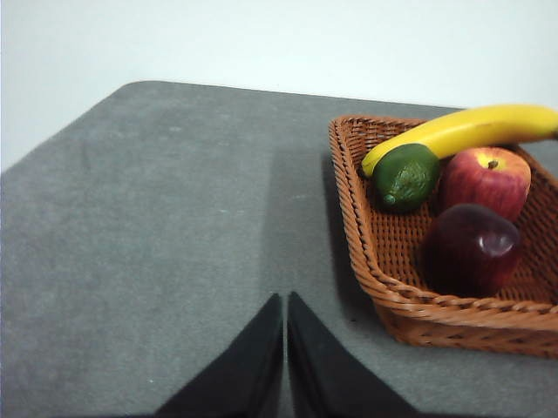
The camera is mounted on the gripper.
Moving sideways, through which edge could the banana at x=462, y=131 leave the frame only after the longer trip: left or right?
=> Left
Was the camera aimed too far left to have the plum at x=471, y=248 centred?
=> Yes
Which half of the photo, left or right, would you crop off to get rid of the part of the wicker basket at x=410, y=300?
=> Right
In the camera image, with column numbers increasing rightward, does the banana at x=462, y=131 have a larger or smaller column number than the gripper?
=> Larger
